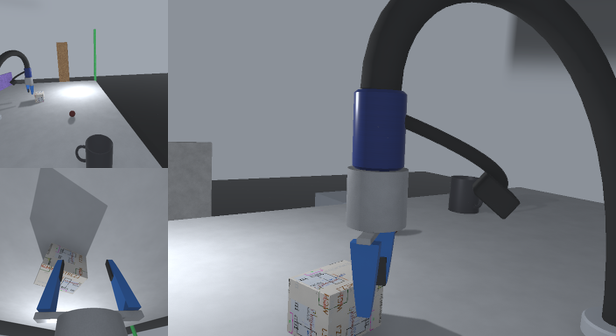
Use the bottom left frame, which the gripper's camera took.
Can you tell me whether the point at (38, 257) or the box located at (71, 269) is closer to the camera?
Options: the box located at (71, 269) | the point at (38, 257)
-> the box located at (71, 269)
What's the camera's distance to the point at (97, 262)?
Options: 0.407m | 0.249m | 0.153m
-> 0.249m
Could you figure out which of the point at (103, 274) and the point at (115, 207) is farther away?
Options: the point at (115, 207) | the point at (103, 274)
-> the point at (103, 274)
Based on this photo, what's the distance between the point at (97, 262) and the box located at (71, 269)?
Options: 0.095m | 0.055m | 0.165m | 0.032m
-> 0.095m
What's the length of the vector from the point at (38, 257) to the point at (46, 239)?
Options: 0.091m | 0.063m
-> 0.063m
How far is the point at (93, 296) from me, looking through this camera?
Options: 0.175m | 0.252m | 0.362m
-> 0.362m
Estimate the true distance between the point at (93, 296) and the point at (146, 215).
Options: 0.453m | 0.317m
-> 0.317m
